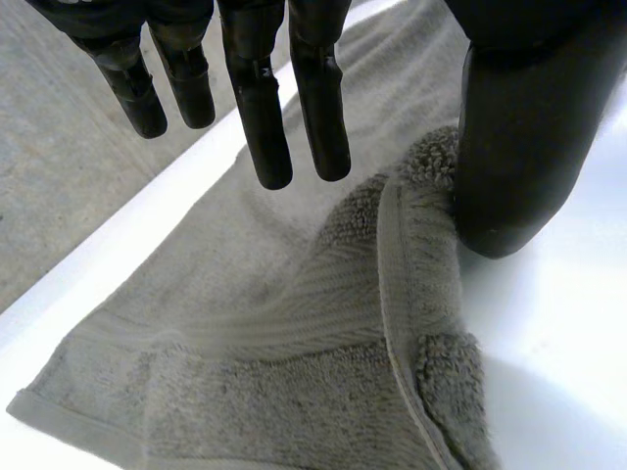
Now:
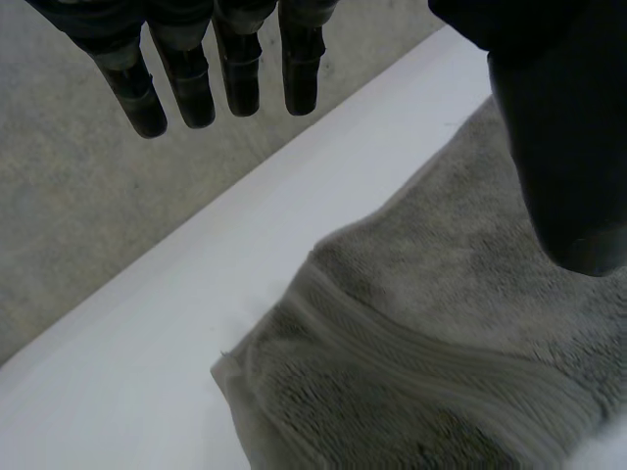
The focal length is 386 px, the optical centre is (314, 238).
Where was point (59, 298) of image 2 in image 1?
out of view
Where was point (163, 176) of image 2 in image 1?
[36, 205]
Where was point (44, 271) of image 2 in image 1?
out of view
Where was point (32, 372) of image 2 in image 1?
out of view
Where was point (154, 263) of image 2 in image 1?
[35, 302]
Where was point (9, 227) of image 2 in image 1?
out of view
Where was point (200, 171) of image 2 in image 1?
[81, 196]
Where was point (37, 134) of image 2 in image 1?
out of view
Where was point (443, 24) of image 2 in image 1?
hidden
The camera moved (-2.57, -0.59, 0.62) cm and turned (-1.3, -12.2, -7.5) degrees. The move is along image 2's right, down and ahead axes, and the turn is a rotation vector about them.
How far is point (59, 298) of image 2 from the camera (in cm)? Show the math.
Match in image 1: out of view, so can't triangulate
Depth ≈ 61.4 cm
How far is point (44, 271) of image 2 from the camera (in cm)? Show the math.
Match in image 1: out of view, so can't triangulate
Depth ≈ 59.6 cm
